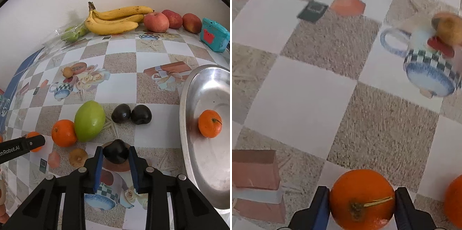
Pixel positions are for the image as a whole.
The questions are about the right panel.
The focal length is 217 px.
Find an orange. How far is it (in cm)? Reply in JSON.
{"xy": [361, 200], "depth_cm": 10.2}
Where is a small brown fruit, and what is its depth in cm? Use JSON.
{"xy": [450, 29], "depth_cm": 15.1}
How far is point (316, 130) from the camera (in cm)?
14.5
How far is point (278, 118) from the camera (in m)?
0.14
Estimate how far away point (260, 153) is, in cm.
13.8
